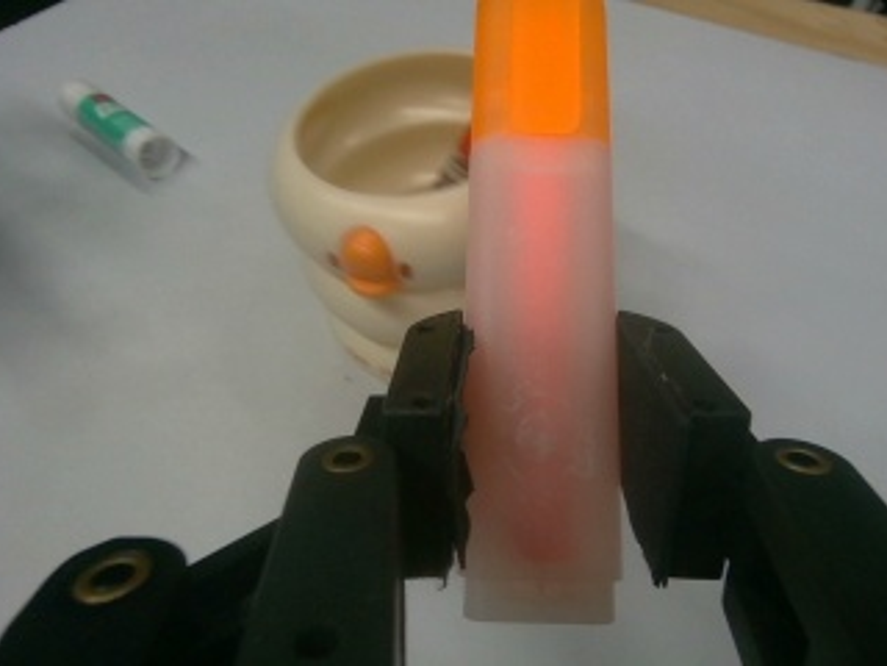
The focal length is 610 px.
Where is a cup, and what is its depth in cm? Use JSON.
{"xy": [392, 209], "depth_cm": 16.8}
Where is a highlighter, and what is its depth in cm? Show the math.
Pixel: (539, 278)
Edges: (467, 312), (616, 312)
Apparent span = 616 - 467 = 149 px
Physical span ≈ 2.2 cm
Depth = focal length * physical span / apparent span = 610 * 2.2 / 149 = 9.0 cm
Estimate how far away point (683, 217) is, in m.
0.292
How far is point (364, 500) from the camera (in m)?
0.063
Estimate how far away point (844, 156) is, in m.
0.308
